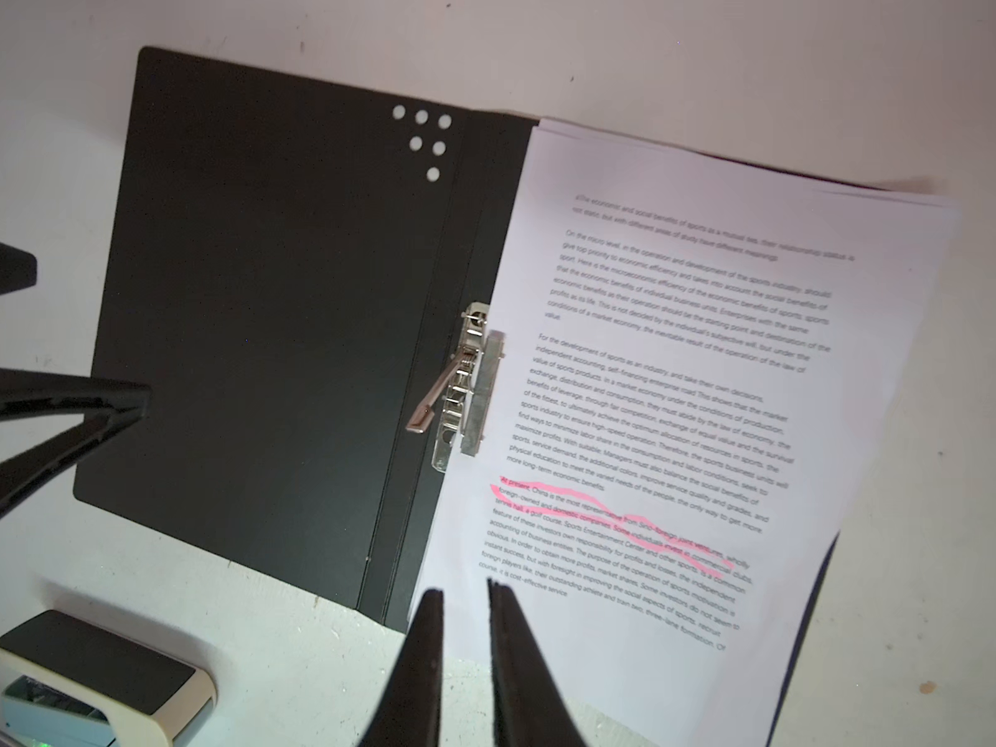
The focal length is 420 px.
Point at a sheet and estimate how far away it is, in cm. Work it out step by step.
Pixel: (710, 297)
Edges: (607, 713), (747, 166)
Apparent size = √((747 - 607)² + (713 - 166)²) = 565 px
Real size ≈ 31.2 cm
Distance from the camera = focal length · real size / apparent size = 420 · 31.2 / 565 = 23.2 cm
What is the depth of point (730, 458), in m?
0.238
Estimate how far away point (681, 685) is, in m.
0.250
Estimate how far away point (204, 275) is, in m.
0.293
